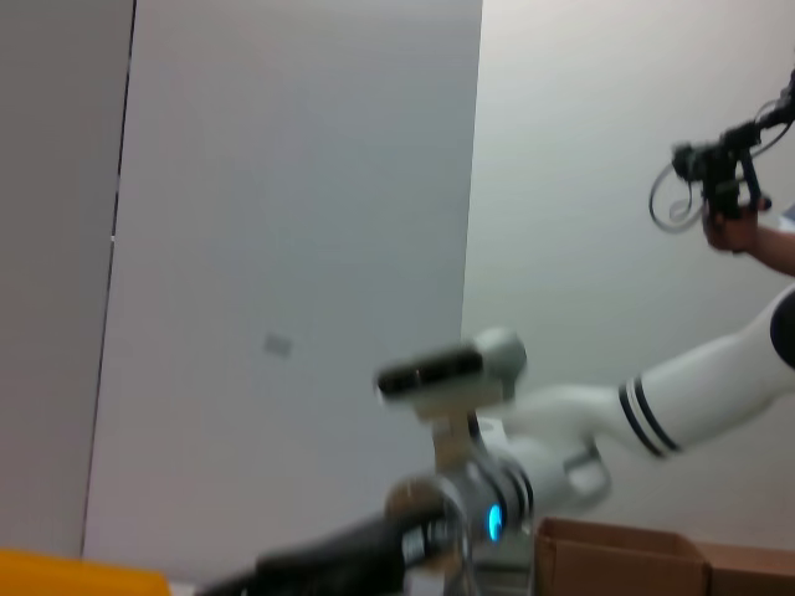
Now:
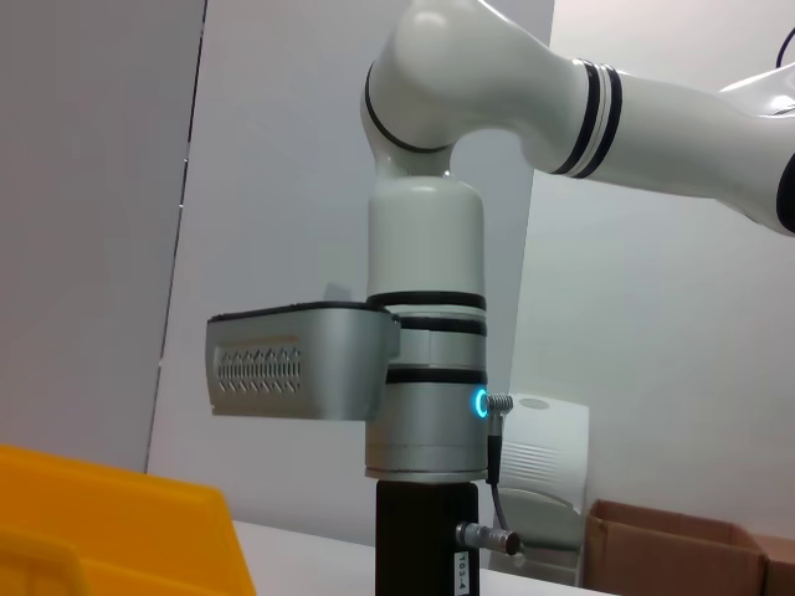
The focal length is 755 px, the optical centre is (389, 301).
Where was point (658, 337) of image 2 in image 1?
[594, 354]
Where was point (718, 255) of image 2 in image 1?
[645, 272]
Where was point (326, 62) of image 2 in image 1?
[254, 112]
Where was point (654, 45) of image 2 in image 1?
[573, 73]
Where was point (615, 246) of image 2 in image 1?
[548, 268]
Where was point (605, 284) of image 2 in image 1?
[540, 306]
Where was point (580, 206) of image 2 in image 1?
[512, 231]
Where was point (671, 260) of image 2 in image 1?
[601, 279]
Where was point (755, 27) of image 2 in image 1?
[668, 53]
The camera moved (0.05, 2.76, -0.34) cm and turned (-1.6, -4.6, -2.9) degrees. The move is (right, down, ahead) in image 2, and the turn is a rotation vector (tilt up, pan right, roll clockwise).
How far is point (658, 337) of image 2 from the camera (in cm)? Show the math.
In image 1: (594, 354)
Lens distortion: small
With the camera's turn undone = (594, 354) rotated by (1.6, 4.6, 2.9) degrees = (658, 346)
Parallax in y = 346 - 337 = 9 px, too small to triangulate
Depth ≈ 240.2 cm
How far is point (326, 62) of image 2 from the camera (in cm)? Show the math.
In image 1: (254, 112)
Lens distortion: small
With the camera's turn undone = (254, 112) rotated by (1.6, 4.6, 2.9) degrees = (325, 86)
Parallax in y = 86 - 62 = 24 px
Pixels from centre = 86 - 301 = -215 px
Depth = (focal length · move down - pixels from centre · move ahead) / parallax = (755 · 2.76 - (-215) · (-0.34)) / 24 = (2083.8 - 73.1) / 24 = 2010.7 / 24 = 83.8 cm
